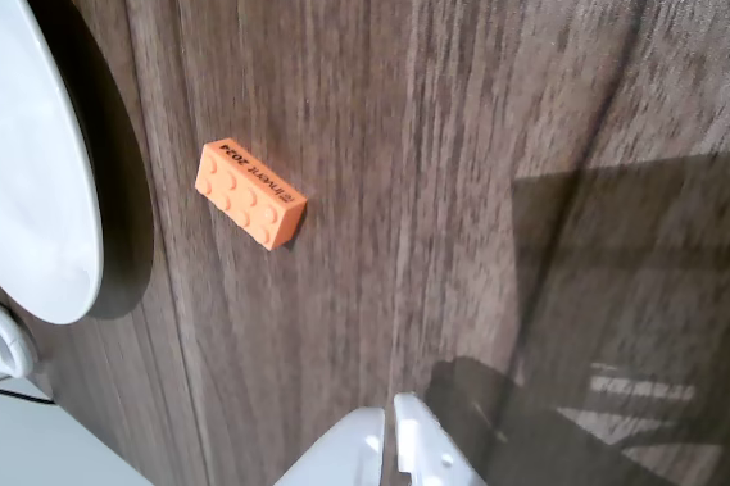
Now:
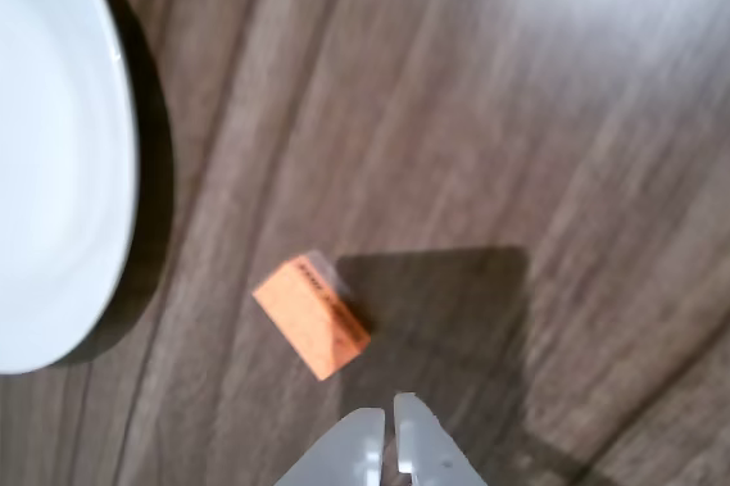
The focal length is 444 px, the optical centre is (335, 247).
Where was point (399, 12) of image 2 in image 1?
out of view
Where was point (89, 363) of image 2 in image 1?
[140, 303]
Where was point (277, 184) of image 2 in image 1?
[188, 75]
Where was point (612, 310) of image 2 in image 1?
[509, 60]
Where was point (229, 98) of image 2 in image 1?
[128, 10]
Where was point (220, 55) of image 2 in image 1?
out of view
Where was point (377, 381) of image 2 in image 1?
[328, 242]
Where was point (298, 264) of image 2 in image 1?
[219, 145]
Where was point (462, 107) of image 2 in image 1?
out of view
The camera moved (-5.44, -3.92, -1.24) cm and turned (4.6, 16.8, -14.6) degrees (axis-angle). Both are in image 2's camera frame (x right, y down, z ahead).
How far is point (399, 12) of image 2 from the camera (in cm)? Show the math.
Match in image 1: out of view, so can't triangulate
Depth: about 11.9 cm
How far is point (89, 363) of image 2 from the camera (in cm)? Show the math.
Match in image 1: (140, 303)
Lens distortion: small
Corrected for the turn = (140, 303) rotated by (-4.6, -16.8, 14.6) degrees = (-62, 274)
Parallax in x = -62 - 89 = -151 px
Pixels from centre = -62 - 335 = -397 px
Depth = (focal length * move right - pixels from centre * move ahead) / parallax = (444 * (-5.44) - (-397) * (-1.24)) / (-151) = (-2415.36 - 492.28) / (-151) = -2907.64 / (-151) = 19.3 cm
